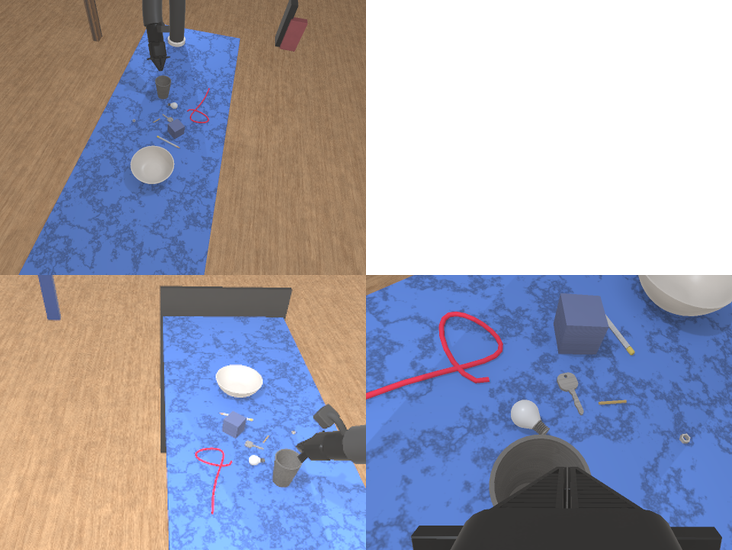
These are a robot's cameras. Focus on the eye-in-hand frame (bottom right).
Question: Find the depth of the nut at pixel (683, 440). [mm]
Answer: 310 millimeters

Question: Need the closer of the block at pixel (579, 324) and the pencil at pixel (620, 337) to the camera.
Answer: The block

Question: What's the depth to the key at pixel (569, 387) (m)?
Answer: 0.32 meters

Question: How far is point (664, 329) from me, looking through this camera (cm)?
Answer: 39 centimeters

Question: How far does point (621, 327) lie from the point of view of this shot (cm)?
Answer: 38 centimeters

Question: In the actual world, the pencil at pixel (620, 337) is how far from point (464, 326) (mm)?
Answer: 189 millimeters

